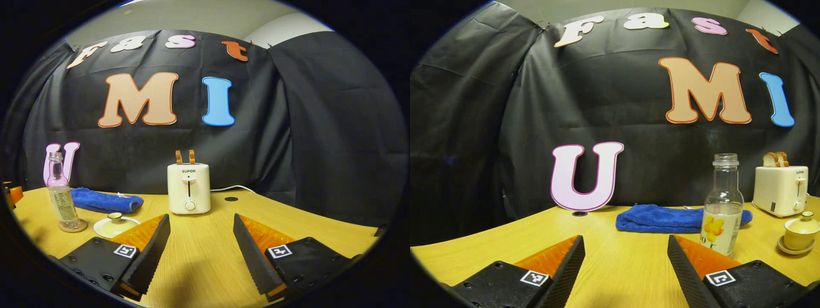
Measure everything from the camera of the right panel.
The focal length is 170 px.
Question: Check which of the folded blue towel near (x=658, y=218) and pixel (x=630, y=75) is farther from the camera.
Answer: pixel (x=630, y=75)

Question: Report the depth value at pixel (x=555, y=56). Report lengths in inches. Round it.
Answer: 27in

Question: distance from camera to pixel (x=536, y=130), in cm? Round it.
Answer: 66cm

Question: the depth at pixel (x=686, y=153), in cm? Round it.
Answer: 53cm

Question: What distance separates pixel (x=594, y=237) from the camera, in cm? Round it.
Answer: 32cm

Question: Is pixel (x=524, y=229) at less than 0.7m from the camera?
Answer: yes

